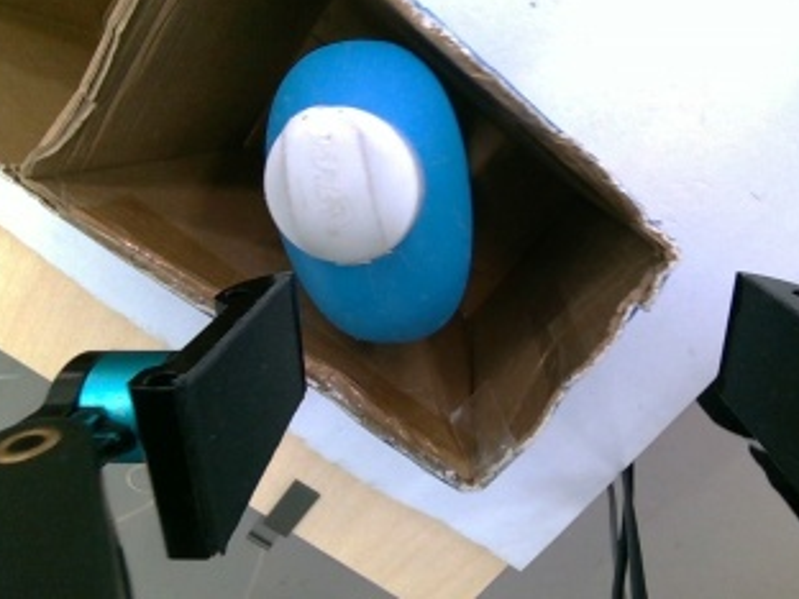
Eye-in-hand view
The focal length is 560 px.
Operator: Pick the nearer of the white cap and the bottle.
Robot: white cap
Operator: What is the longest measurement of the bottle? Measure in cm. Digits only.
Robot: 8.0
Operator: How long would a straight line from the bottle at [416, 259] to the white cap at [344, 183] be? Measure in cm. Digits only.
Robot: 3.6
